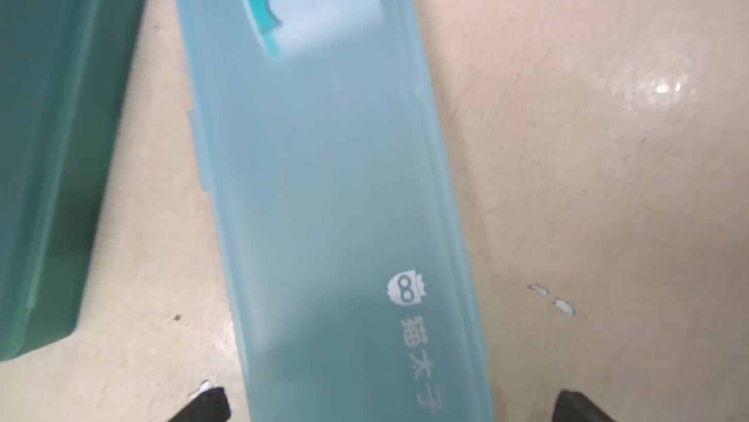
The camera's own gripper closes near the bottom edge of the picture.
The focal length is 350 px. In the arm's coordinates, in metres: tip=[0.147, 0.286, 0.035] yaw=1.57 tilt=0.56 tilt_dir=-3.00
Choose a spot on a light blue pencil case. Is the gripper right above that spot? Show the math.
Light blue pencil case: pixel (321, 160)
Going straight down, the gripper lands at: (398, 382)
Offset right in the image ~ -0.024 m
Offset up in the image ~ 0.070 m
Image right, in the arm's axes = (cos(yaw), sin(yaw)) = (cos(1.57), sin(1.57)) = (0.001, 1.000)
Image up, in the arm's axes = (-sin(yaw), cos(yaw)) = (-1.000, 0.001)
Move = offset right * image right + offset up * image up = -0.024 * (0.001, 1.000) + 0.070 * (-1.000, 0.001) = (-0.070, -0.024) m
New position = tip + move = (0.147, 0.286) + (-0.070, -0.024) = (0.077, 0.262) m
Length of the move = sqrt((-0.070)**2 + (-0.024)**2) = 0.074 m
Lined up (within 0.02 m)? 0.074 >= 0.02, so no
